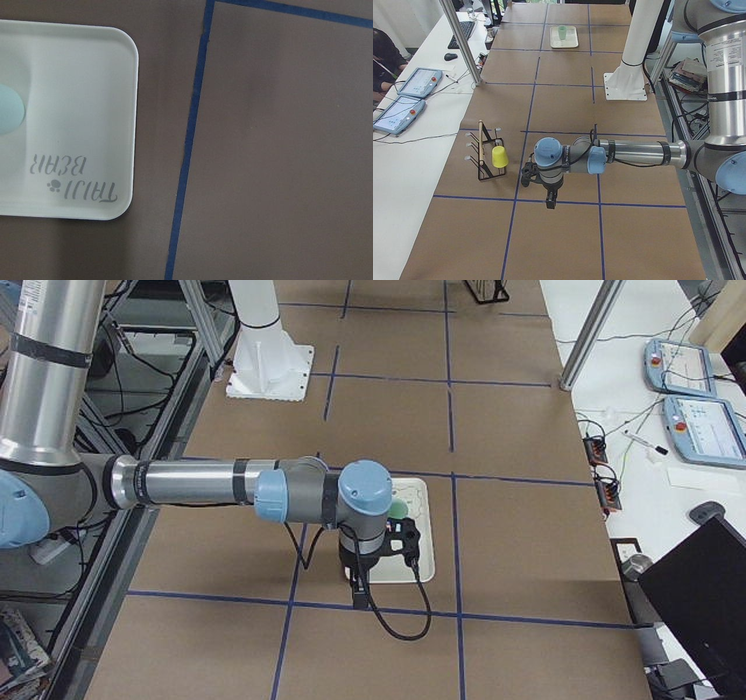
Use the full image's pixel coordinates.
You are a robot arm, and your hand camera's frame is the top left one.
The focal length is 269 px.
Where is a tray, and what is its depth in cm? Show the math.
Pixel: (76, 88)
Edges: (62, 217), (70, 24)
Size in pixels = sqrt((70 - 62)^2 + (217 - 24)^2) = 193 px
True size: about 22.9 cm
Depth = focal length * true size / size in pixels = 269 * 22.9 / 193 = 31.9 cm
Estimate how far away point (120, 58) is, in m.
0.32
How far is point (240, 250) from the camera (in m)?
0.35
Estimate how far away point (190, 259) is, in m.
0.35
